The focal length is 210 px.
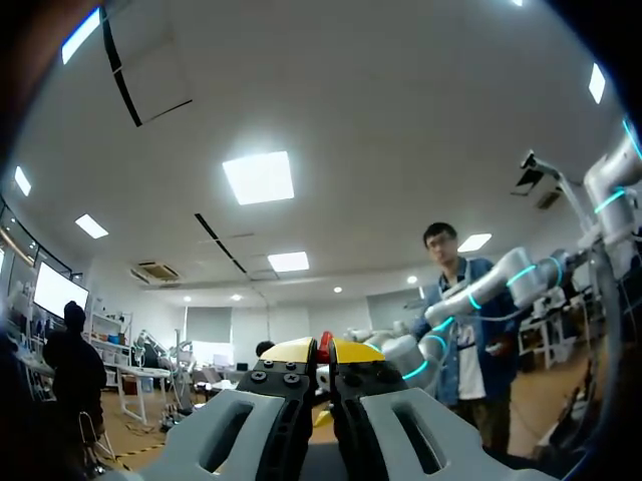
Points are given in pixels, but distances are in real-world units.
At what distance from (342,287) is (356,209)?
260.3 cm

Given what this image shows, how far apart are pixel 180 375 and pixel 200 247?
1.840 m

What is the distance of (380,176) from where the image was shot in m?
2.019

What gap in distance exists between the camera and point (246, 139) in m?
1.450

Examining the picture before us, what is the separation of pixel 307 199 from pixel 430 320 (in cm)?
177.5

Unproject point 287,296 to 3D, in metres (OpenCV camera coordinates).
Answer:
(-0.895, 1.130, 4.815)

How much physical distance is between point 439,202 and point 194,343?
6679 mm

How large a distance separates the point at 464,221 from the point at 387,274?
6.355 feet

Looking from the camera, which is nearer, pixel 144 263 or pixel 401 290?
pixel 144 263

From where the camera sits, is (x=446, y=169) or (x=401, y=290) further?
(x=401, y=290)

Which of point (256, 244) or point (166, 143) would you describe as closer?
point (166, 143)

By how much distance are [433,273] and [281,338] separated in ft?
13.660

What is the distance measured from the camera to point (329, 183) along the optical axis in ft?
6.716

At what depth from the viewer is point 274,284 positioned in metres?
4.016

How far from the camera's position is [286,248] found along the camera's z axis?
3050 millimetres

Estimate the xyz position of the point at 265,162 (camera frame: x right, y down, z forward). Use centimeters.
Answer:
(-51.3, -72.1, 165.3)

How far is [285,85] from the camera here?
1.105m

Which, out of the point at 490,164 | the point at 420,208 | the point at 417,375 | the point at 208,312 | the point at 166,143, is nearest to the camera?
the point at 417,375

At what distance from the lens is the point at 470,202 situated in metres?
2.528

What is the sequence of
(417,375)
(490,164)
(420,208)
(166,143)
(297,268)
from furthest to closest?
(297,268) → (420,208) → (490,164) → (166,143) → (417,375)

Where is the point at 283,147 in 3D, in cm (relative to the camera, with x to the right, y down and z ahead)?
(-34.9, -82.4, 159.2)

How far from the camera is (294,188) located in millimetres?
2040

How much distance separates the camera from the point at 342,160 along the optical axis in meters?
1.796
